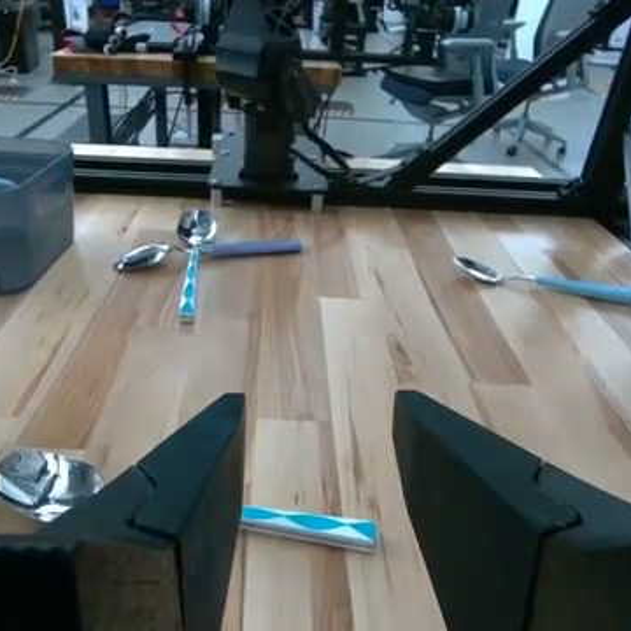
1. The blue-handled spoon near x=305, y=528 - up or down from the gripper's centerline in the wrist image?
Down, as the camera sees it.
2. How much does the wrist need to advance for the fingertips to be even with the blue-handled spoon near x=305, y=528? Round it.
Roughly 11 cm.
